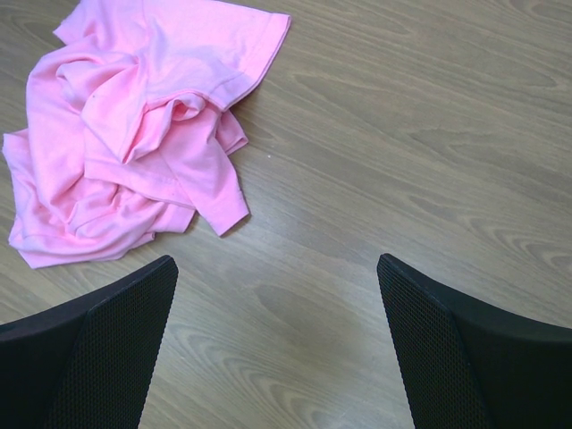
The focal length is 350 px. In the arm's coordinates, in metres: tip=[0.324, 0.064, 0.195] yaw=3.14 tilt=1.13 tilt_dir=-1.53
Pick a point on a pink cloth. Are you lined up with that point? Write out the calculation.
Pink cloth: at (128, 140)
Spot straight below the gripper: (301, 287)
Gap right in the image ≈ -0.145 m
Gap up in the image ≈ 0.125 m
Image right, in the arm's axes = (cos(yaw), sin(yaw)) = (cos(3.14), sin(3.14)) = (-1.000, 0.002)
Image up, in the arm's axes = (-sin(yaw), cos(yaw)) = (-0.002, -1.000)
Move = gap right × image right + gap up × image up = -0.145 × (-1.000, 0.002) + 0.125 × (-0.002, -1.000) = (0.145, -0.125) m
New position = tip + move = (0.324, 0.064) + (0.145, -0.125) = (0.469, -0.061) m
Length of the move = √(0.145² + (-0.125)²) = 0.191 m
Lined up (within 0.02 m)? 0.191 ≥ 0.02, so no
